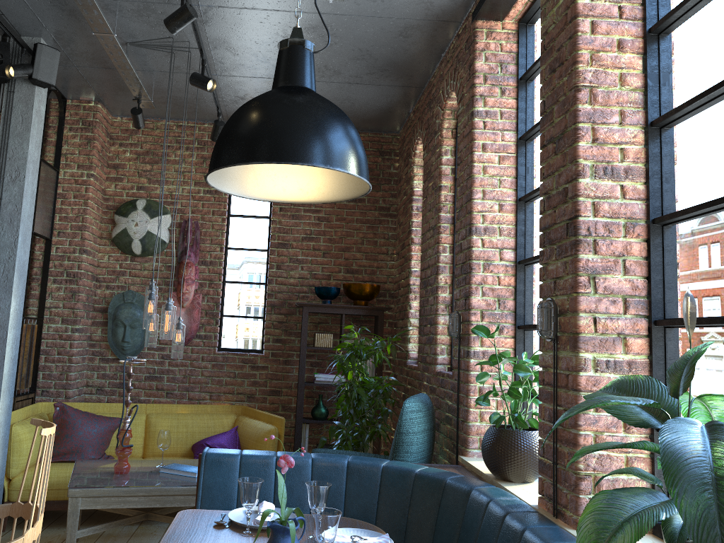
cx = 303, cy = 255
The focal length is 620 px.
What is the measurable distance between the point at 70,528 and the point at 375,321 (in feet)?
9.55

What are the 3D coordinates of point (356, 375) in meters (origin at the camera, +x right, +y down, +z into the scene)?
(0.37, 0.83, 4.31)

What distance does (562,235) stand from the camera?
87.3 inches

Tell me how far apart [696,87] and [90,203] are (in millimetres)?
4520

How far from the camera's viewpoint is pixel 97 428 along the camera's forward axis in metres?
4.70

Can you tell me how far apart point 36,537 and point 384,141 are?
446cm

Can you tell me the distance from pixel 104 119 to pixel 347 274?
8.51 ft

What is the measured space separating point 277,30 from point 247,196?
7.15 feet

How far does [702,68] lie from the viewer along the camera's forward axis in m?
1.95

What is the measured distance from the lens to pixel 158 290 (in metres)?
5.57

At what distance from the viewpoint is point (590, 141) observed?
2157 millimetres

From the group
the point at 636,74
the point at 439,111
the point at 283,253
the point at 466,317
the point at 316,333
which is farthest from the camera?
the point at 283,253

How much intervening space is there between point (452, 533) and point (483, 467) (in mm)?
511

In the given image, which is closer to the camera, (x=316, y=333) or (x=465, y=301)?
(x=465, y=301)

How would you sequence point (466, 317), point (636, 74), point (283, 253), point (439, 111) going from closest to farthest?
point (636, 74) < point (466, 317) < point (439, 111) < point (283, 253)

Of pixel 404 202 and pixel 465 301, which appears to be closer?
pixel 465 301

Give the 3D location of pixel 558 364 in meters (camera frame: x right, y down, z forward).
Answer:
(0.90, 0.38, 2.19)

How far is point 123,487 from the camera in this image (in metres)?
3.49

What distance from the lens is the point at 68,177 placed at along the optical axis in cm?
533

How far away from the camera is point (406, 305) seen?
196 inches

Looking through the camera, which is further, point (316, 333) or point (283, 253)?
point (283, 253)

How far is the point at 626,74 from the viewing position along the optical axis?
2192 millimetres

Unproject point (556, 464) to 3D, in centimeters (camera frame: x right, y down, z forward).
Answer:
(88, 72, 215)
